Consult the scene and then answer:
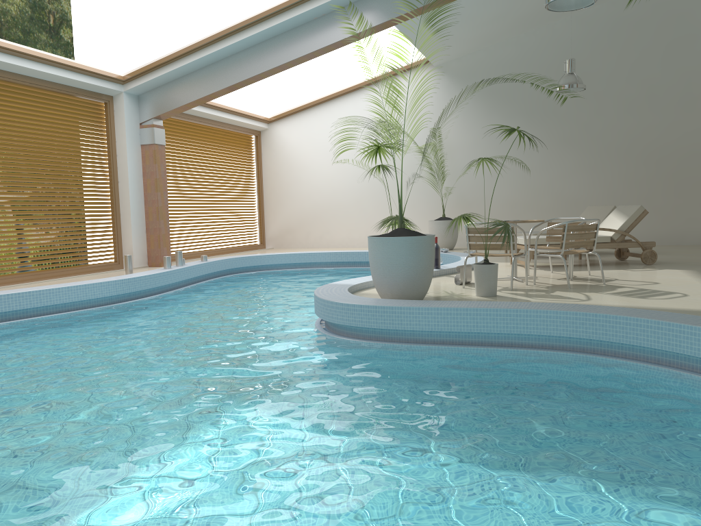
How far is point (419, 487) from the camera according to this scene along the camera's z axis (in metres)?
2.52

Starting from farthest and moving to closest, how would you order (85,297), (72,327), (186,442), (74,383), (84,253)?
(84,253) > (85,297) > (72,327) > (74,383) > (186,442)

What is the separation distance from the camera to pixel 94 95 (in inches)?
397

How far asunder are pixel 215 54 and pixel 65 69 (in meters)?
2.28

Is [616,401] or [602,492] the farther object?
[616,401]

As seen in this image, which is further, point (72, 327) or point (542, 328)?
point (72, 327)

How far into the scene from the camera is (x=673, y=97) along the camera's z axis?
1231cm

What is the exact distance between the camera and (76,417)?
11.6ft

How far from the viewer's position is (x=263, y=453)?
2.94 metres

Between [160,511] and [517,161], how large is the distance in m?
11.2

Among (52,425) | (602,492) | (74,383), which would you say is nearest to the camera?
(602,492)

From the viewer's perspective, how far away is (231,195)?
14703 mm

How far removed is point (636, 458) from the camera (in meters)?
2.74

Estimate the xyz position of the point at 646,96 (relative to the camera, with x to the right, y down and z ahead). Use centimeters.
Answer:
(608, -341, 1247)

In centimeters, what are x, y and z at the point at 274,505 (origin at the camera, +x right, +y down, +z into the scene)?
(-30, 96, 240)

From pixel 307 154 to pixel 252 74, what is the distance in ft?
17.1

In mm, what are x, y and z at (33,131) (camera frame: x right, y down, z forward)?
(-4868, -2016, 9335)

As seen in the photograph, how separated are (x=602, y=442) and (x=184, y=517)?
1.96 metres

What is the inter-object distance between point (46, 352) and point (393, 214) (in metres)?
10.1

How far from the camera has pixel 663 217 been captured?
41.2ft

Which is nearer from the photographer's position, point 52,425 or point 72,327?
point 52,425

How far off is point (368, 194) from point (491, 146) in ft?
10.1

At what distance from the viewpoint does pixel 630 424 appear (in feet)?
10.4
